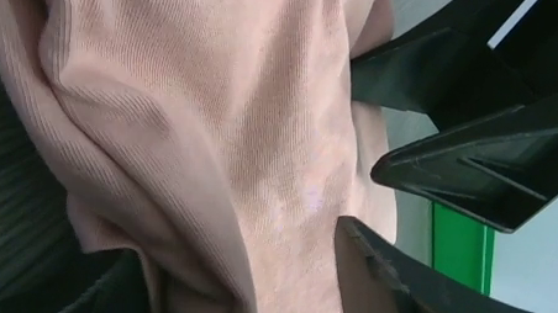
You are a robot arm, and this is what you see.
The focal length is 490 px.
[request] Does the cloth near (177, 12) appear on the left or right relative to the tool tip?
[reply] left
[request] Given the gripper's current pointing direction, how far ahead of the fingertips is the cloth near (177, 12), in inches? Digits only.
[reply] 0.4
